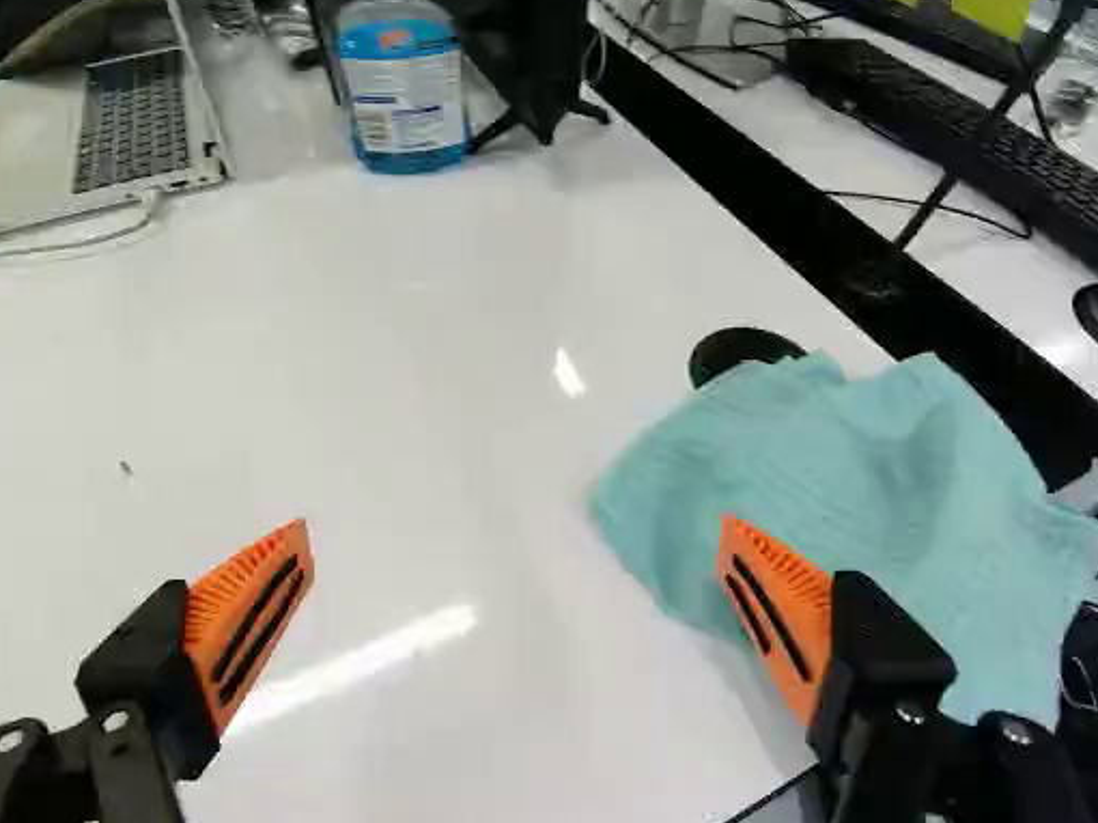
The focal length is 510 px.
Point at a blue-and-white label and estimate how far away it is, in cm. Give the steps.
Location: (401, 65)
Edge pixels: (350, 90), (459, 82)
Span in the image = √((459 − 350)² + (90 − 82)²) = 109 px
True span ≈ 9.0 cm
Depth = focal length × true span / span in the image = 510 × 9.0 / 109 = 42.1 cm
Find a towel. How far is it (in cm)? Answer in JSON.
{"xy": [765, 436], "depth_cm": 27.7}
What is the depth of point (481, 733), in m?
0.234
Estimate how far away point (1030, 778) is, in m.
0.090
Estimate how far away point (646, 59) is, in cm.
59.2
